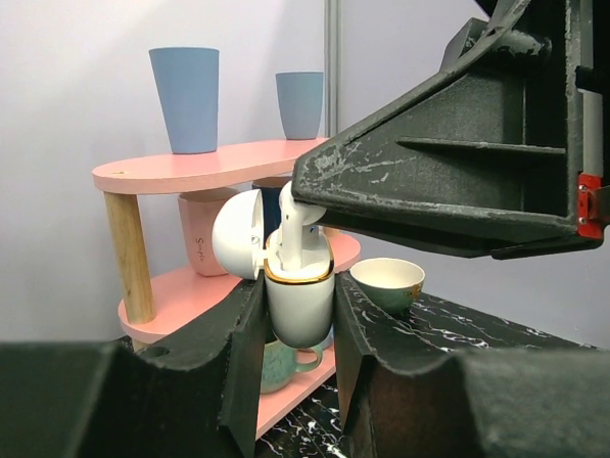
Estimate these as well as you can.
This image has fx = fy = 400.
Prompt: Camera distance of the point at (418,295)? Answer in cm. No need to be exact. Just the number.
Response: 82

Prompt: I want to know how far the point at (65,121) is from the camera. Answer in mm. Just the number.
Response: 611

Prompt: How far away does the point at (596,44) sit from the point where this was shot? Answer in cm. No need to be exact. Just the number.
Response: 12

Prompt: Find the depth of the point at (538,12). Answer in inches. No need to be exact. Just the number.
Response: 5

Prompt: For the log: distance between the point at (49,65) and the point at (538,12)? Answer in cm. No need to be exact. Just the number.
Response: 66

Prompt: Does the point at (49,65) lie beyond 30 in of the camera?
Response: no

